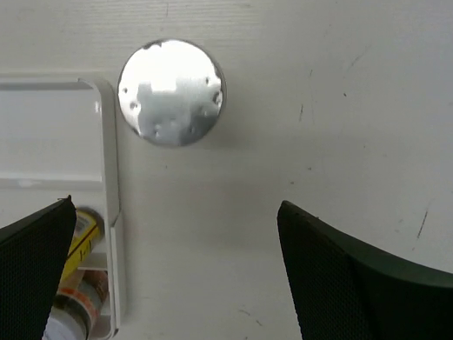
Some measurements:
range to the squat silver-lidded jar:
18 centimetres
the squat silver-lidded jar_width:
6 centimetres
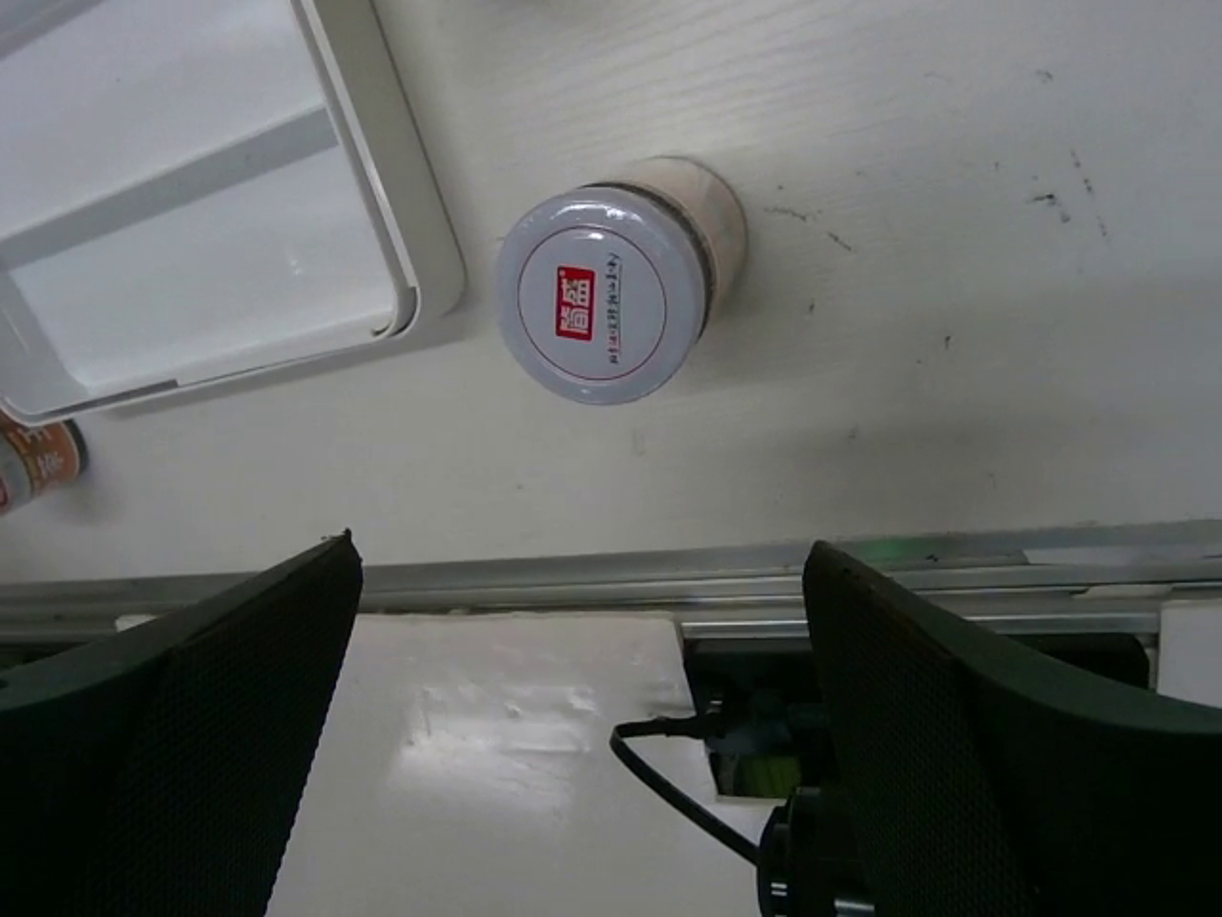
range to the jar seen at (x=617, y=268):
20 centimetres
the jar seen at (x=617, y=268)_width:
6 centimetres
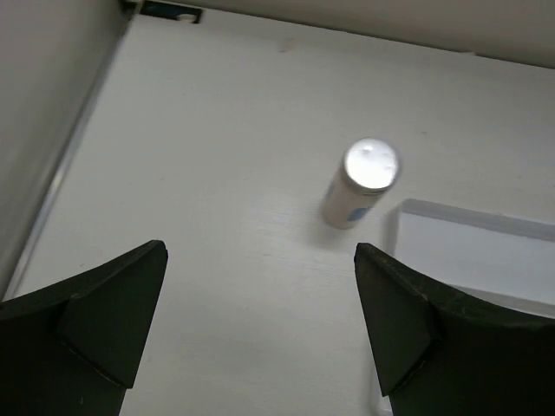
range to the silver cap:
33 centimetres
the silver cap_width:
5 centimetres
